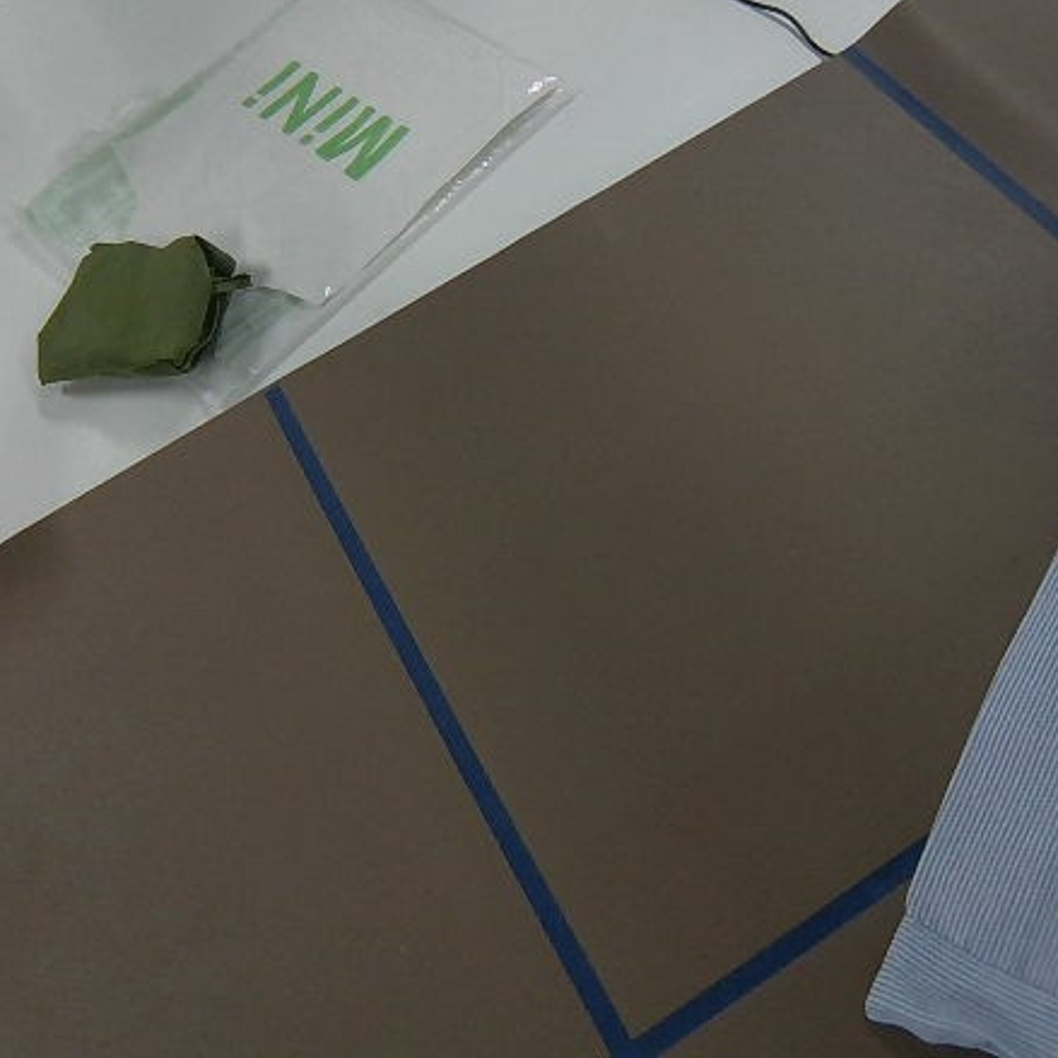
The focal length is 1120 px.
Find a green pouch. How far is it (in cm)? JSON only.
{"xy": [138, 312], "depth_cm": 78.5}
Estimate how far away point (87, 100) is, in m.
0.95
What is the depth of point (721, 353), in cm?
59.7
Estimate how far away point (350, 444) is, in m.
0.61
